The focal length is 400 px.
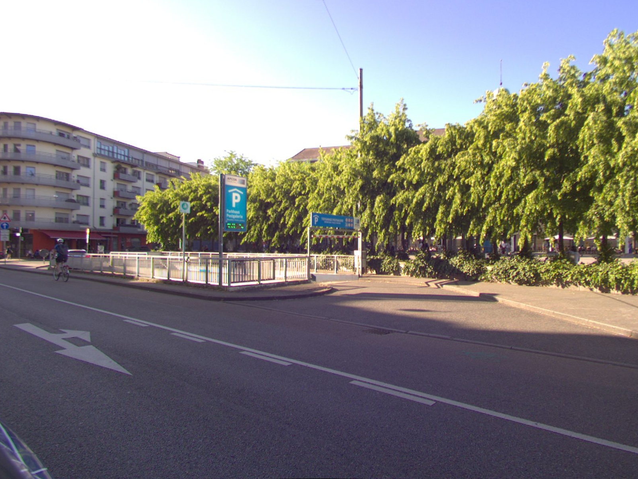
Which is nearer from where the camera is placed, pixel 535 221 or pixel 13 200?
pixel 535 221

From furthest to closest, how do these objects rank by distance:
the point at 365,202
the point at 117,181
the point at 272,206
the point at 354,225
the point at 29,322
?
the point at 117,181, the point at 272,206, the point at 365,202, the point at 354,225, the point at 29,322

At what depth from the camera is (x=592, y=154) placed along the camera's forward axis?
1075 cm

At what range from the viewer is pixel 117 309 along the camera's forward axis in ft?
32.2

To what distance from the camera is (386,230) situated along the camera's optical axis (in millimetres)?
19673

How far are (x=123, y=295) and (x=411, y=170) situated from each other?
12.8m

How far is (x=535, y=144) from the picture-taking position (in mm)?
13230

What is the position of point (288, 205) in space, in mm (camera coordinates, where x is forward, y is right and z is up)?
(26946, -2017, 2252)

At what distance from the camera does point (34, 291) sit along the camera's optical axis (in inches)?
567

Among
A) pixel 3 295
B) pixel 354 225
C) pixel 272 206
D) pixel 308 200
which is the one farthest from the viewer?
pixel 272 206

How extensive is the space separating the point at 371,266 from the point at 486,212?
7479 millimetres

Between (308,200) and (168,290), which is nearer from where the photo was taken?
(168,290)

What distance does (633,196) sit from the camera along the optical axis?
1027 centimetres

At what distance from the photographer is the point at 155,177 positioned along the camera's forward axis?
243 ft

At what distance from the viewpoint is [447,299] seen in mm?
11901

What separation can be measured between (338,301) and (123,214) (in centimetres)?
6274

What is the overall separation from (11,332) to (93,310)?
2.59 metres

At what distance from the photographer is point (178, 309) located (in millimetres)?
10488

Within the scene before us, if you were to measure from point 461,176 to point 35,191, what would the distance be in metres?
56.9

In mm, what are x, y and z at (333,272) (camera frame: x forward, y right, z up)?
(23701, 884, -1901)

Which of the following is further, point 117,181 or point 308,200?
point 117,181

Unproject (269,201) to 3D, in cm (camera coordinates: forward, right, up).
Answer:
(2756, -343, 256)

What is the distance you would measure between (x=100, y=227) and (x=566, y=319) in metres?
67.2
